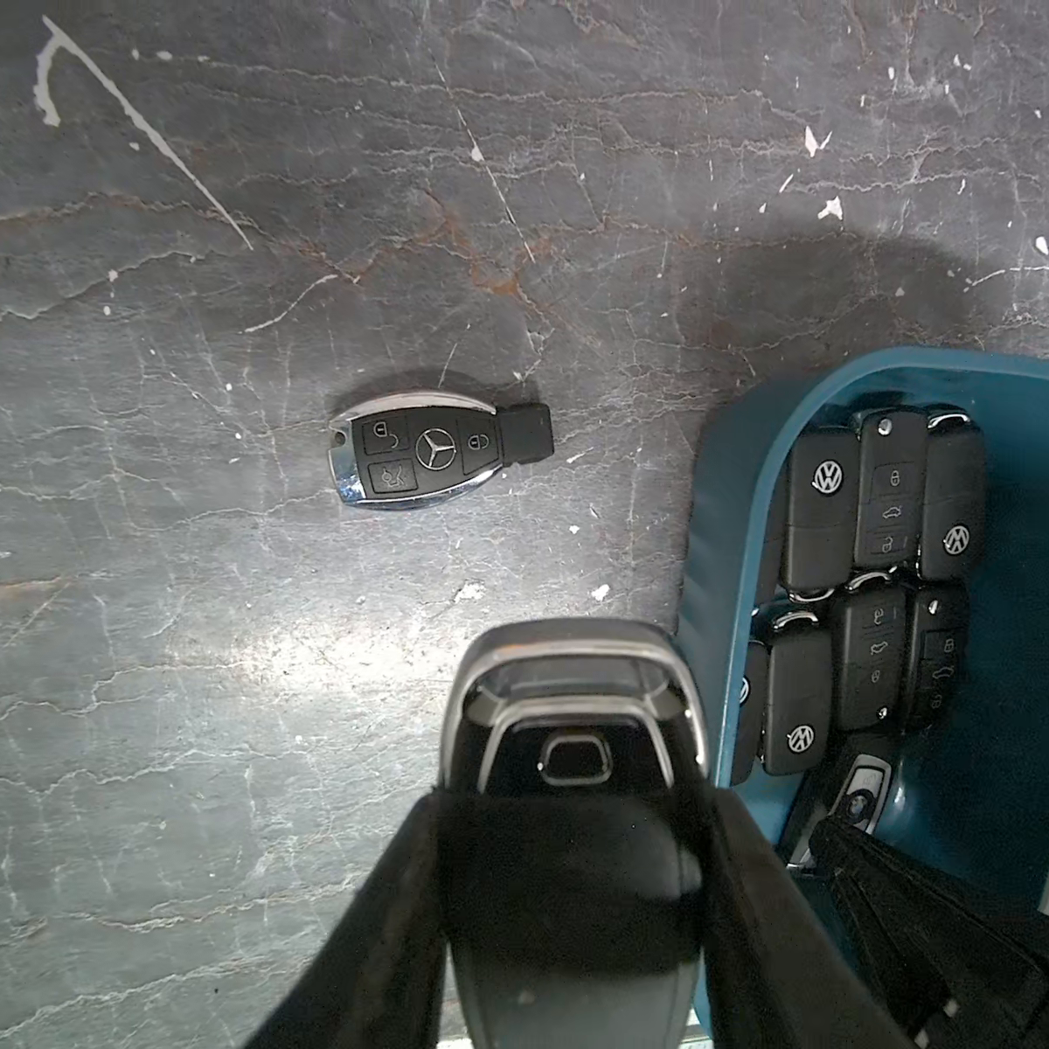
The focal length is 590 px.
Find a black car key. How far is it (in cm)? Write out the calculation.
Pixel: (955, 478)
Opposite edges: (950, 579), (959, 412)
Size in pixels = √((959 - 950)² + (579 - 412)²) = 167 px
Physical size ≈ 6.8 cm
Depth = focal length × physical size / size in pixels = 590 × 6.8 / 167 = 24.0 cm
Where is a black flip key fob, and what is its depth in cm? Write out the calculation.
Pixel: (826, 449)
Opposite edges: (815, 593), (826, 430)
Size in pixels = √((826 - 815)² + (593 - 430)²) = 163 px
Physical size ≈ 6.2 cm
Depth = focal length × physical size / size in pixels = 590 × 6.2 / 163 = 22.4 cm
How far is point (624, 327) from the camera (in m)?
0.218
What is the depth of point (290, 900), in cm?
22.6
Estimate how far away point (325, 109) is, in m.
0.180
